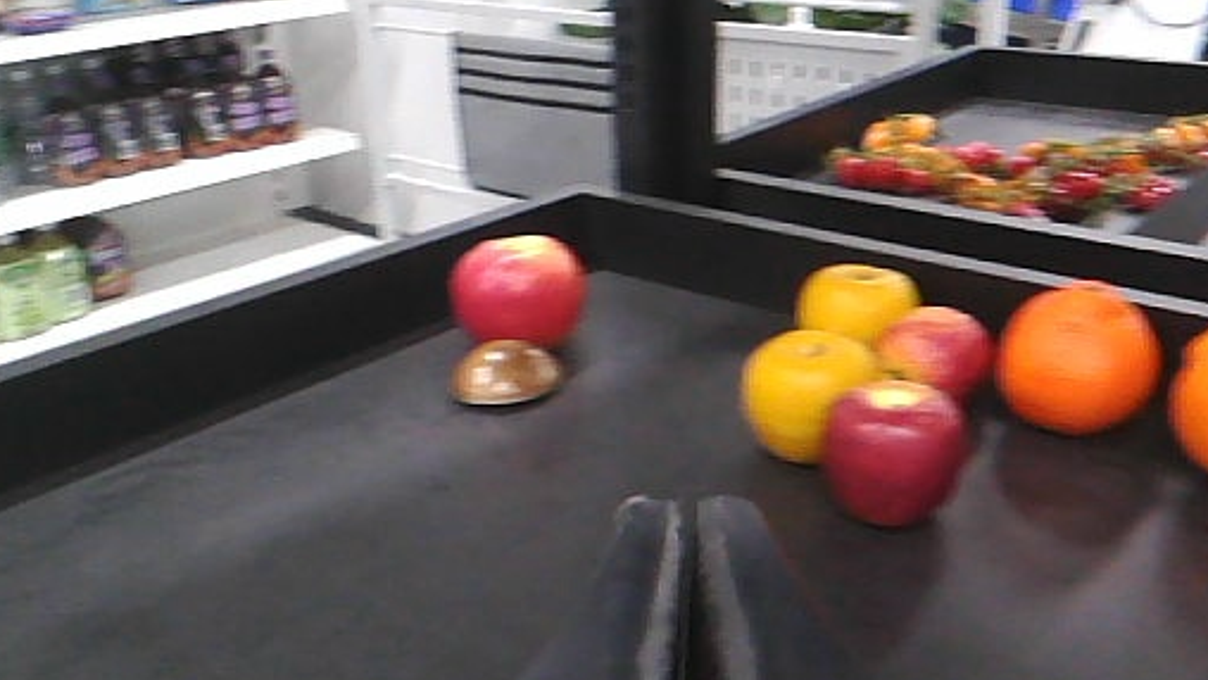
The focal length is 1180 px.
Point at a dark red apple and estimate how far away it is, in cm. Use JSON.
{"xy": [895, 436], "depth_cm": 61.1}
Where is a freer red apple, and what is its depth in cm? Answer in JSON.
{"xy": [938, 348], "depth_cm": 73.6}
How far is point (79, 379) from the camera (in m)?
0.720
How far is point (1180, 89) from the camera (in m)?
1.477
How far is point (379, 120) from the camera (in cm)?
245.1
